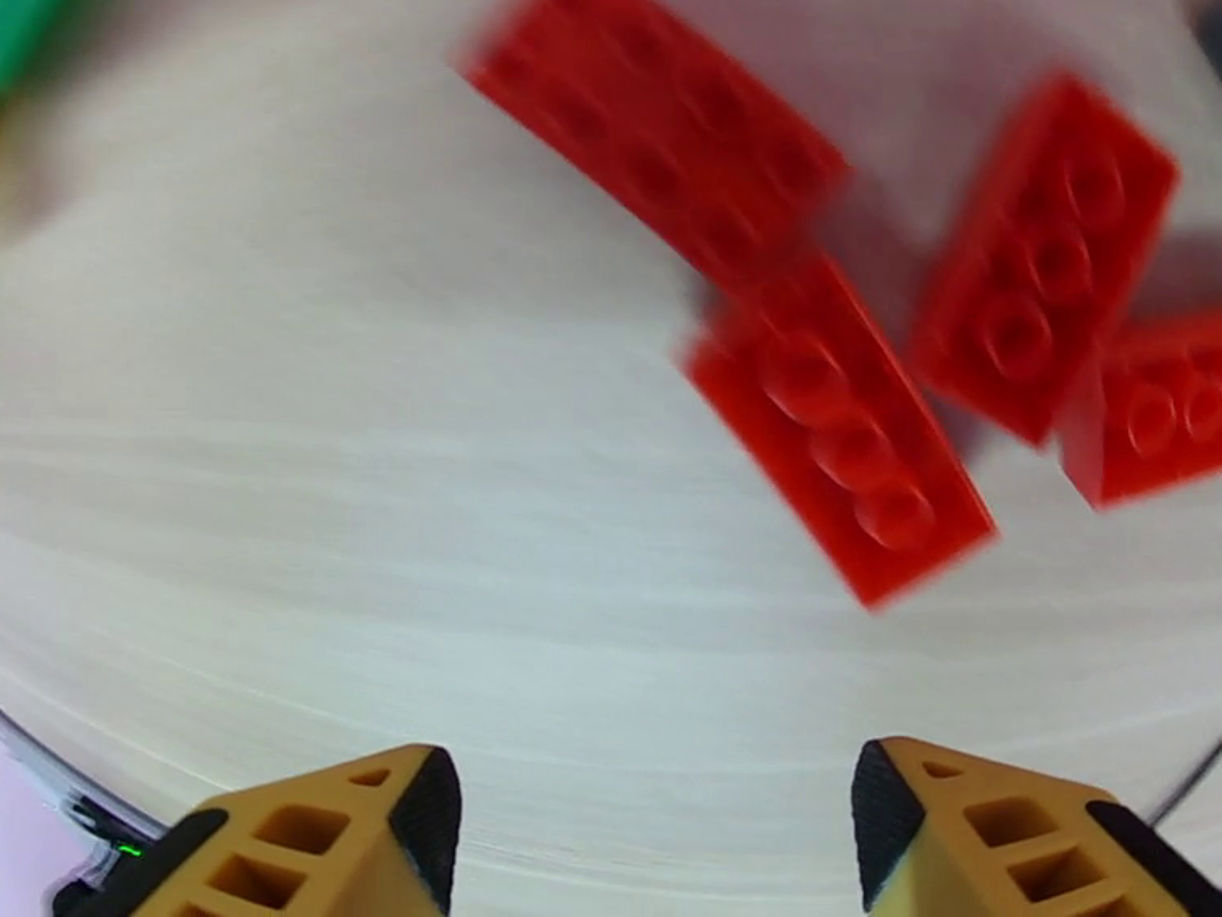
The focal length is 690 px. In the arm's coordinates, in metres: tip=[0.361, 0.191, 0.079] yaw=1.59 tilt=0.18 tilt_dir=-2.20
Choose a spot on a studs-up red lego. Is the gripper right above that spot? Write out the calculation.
Studs-up red lego: at (1061, 220)
Going straight down, the gripper lands at: (700, 550)
Error right in the image ~ 0.064 m
Error up in the image ~ 0.079 m
Image right, in the arm's axes = (cos(yaw), sin(yaw)) = (cos(1.59), sin(1.59)) = (-0.019, 1.000)
Image up, in the arm's axes = (-sin(yaw), cos(yaw)) = (-1.000, -0.019)
Move = error right * image right + error up * image up = 0.064 * (-0.019, 1.000) + 0.079 * (-1.000, -0.019) = (-0.080, 0.062) m
New position = tip + move = (0.361, 0.191) + (-0.080, 0.062) = (0.281, 0.253) m
Length of the move = sqrt((-0.080)**2 + 0.062**2) = 0.101 m
Lined up (within 0.02 m)? 0.101 >= 0.02, so no
